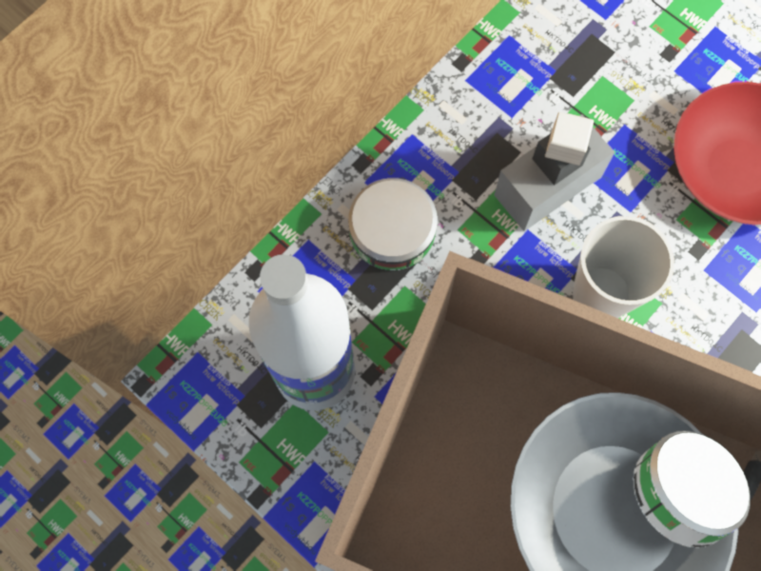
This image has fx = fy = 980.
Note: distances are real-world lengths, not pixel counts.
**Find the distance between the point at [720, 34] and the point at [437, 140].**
Approx. 32.2 cm.

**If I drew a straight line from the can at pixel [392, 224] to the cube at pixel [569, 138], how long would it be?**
Approx. 18.6 cm.

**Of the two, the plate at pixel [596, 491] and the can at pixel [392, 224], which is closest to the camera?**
The plate.

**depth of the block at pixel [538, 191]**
Approx. 91.4 cm.

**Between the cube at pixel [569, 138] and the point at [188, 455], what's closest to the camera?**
The cube at pixel [569, 138].

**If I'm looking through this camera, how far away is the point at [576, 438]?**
Approx. 80.5 cm.

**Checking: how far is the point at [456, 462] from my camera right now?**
Approx. 90.1 cm.

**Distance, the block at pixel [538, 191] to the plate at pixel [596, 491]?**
Approx. 28.1 cm.

